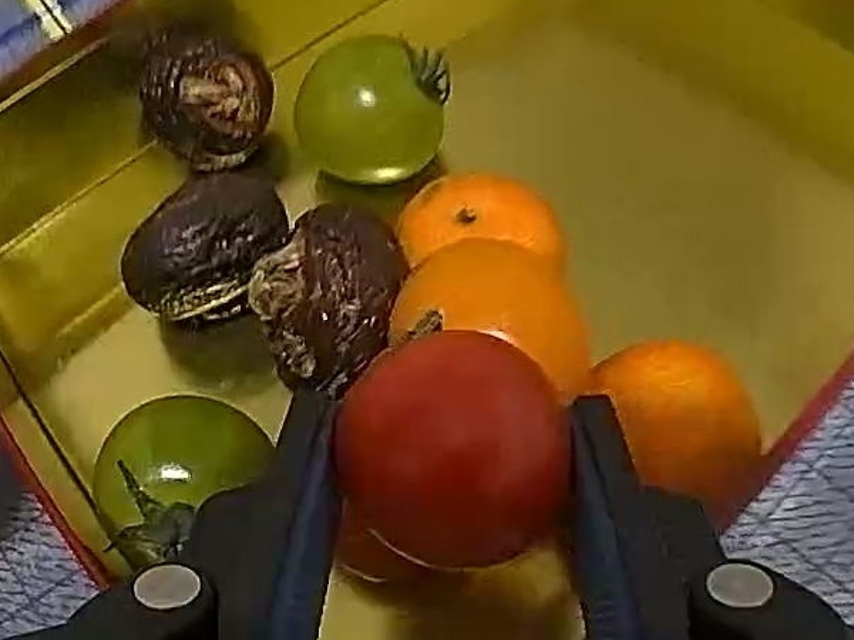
For this image, determine the depth of the green tomato located at (370, 107). A rough figure will do. Reply in plain English.
Roughly 20cm from the viewpoint.
What gripper opening do I need for the green tomato located at (370, 107)? A rough figure will do. Reply in plain English.
That'd be about 4cm.
Before I do anything, I need to know how wide the small red tomato located at (450, 434) is. A rough figure will do. Reply in plain English.
3cm or so.
